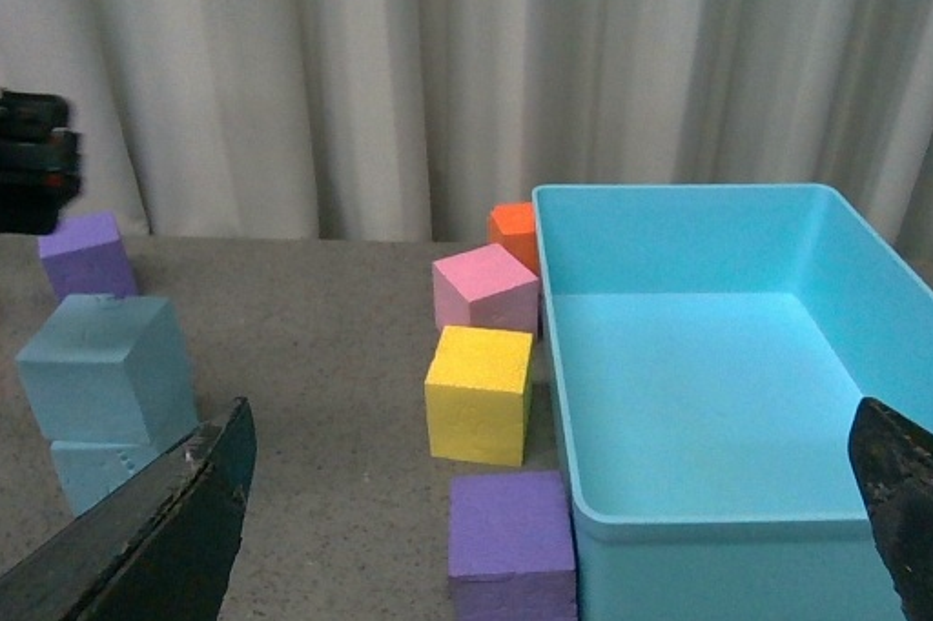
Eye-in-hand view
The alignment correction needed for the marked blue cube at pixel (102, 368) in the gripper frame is 8 in to the left and 7 in down.
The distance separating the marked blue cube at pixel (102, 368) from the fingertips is 13 in.
